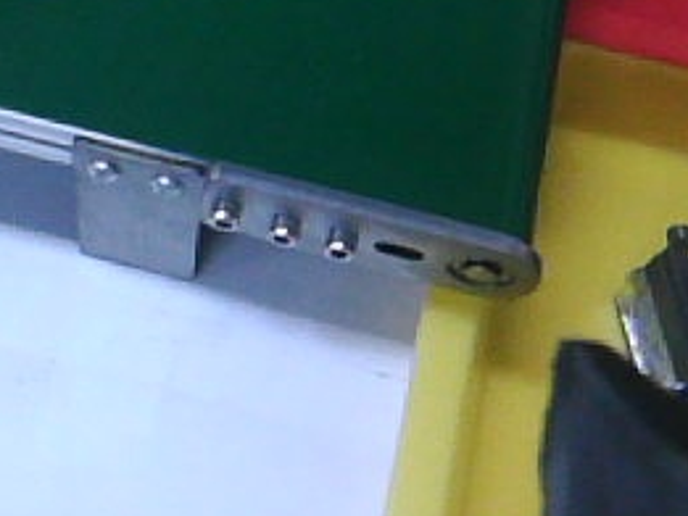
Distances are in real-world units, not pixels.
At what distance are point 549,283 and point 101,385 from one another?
13.0 cm

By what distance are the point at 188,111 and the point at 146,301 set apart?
0.243 ft

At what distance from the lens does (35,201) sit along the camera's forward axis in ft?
1.207

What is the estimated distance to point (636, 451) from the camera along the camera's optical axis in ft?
0.322

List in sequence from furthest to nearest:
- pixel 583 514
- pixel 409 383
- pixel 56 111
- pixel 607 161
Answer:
pixel 607 161, pixel 409 383, pixel 56 111, pixel 583 514

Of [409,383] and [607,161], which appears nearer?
[409,383]

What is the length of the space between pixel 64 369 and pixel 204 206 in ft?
0.235

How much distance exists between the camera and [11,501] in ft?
1.102

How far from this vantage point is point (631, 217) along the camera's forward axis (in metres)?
0.394

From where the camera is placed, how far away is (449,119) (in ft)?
1.042

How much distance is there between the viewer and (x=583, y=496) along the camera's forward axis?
108mm

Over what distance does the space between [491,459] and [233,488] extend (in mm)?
69

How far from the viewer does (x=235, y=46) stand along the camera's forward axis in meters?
0.317

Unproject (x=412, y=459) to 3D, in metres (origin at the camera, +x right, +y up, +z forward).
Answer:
(0.016, -0.048, 0.329)

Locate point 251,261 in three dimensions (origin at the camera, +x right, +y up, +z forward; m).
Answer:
(-0.026, -0.001, 0.371)

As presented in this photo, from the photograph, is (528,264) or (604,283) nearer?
(528,264)

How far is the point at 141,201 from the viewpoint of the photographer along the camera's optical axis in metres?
0.323

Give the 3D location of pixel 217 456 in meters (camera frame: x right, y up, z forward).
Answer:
(-0.034, -0.052, 0.348)

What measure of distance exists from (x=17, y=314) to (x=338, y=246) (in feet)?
0.334

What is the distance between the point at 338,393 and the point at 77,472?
0.073 metres

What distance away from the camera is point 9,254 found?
1.184 feet

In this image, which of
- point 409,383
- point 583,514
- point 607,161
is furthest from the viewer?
point 607,161

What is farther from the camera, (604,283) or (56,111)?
(604,283)
